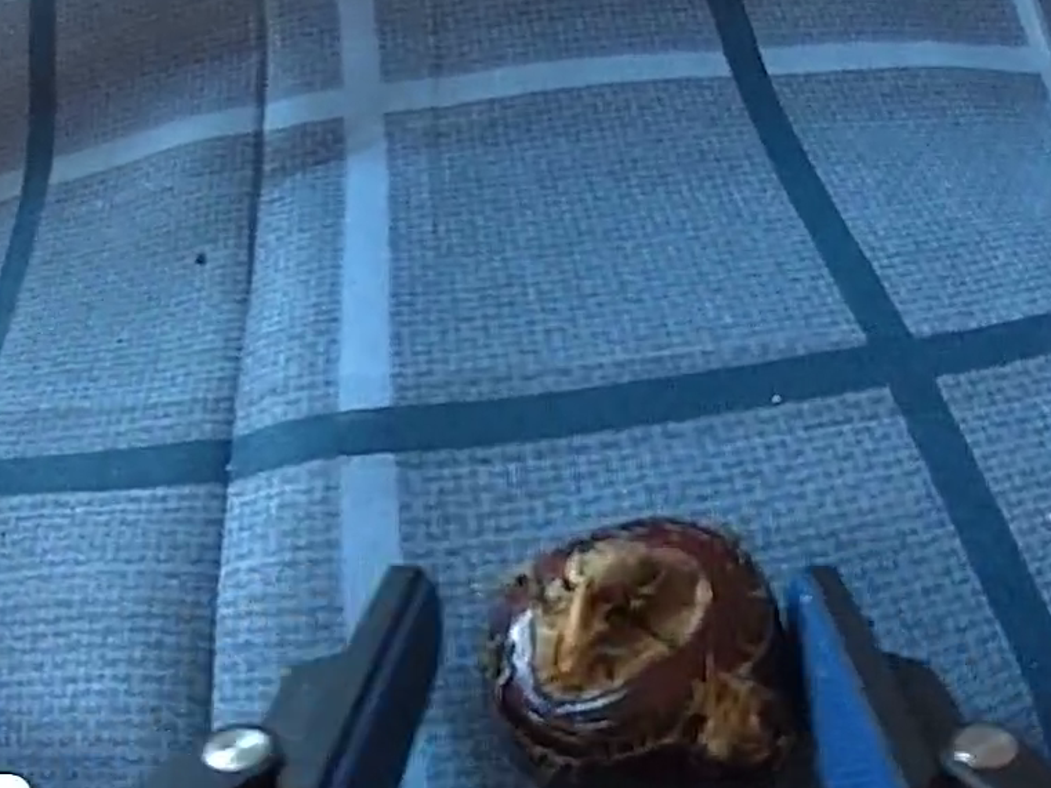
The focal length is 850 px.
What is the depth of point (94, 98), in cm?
20.8
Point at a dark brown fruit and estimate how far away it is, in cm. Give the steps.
Pixel: (637, 646)
Edge pixels: (489, 689), (787, 647)
Size in pixels = √((787 − 489)² + (689 − 647)²) = 301 px
Actual size ≈ 3.8 cm
Depth = focal length × actual size / size in pixels = 850 × 3.8 / 301 = 10.7 cm
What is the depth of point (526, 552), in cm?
13.7
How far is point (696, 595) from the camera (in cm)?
10.4
